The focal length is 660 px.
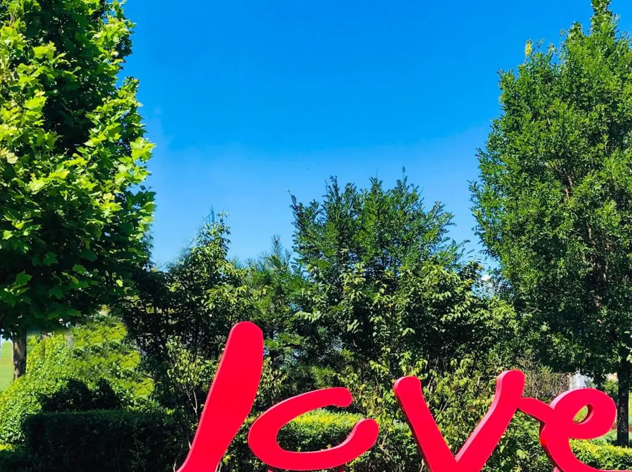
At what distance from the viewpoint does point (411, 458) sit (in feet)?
43.3

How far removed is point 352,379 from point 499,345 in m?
4.59

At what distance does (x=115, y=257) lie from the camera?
1356cm

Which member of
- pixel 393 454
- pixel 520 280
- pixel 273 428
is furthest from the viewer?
pixel 520 280

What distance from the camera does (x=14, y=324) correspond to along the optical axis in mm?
13379

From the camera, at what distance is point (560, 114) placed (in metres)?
19.6

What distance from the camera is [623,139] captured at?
2009cm

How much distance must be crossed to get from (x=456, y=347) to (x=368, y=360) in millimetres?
3235

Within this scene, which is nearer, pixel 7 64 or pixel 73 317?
pixel 7 64

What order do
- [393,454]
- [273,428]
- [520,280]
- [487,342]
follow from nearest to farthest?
1. [273,428]
2. [393,454]
3. [487,342]
4. [520,280]

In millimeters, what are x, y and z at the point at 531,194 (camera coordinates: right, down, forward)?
(6542, -1248, 19609)

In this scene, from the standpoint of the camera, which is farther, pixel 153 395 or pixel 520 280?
pixel 520 280

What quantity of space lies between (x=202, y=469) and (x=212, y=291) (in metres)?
4.68

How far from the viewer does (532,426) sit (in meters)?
13.7

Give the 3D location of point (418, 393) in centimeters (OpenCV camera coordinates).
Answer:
(179, 274, 1140)

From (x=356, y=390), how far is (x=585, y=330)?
917 cm

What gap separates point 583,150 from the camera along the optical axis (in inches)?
764

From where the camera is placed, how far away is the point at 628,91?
19.4 meters

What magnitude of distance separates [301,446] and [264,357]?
240 inches

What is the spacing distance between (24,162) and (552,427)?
1056 cm

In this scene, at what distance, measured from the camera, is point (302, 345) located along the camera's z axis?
882 inches

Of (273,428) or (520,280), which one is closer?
(273,428)

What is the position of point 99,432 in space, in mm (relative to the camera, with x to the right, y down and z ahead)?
(-4592, 4188, 14290)
